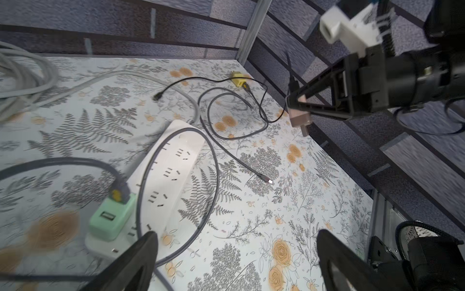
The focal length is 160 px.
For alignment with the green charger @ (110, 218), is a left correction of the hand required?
yes
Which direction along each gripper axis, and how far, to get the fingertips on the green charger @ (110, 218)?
left by 12.3 centimeters, down by 4.6 centimeters, forward by 5.1 centimeters
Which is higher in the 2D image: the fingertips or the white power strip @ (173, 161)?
the white power strip @ (173, 161)
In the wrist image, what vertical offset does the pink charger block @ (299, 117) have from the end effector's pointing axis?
up by 1.5 centimeters
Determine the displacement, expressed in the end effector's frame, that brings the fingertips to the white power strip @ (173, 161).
left by 10.3 centimeters, down by 6.1 centimeters, forward by 17.1 centimeters
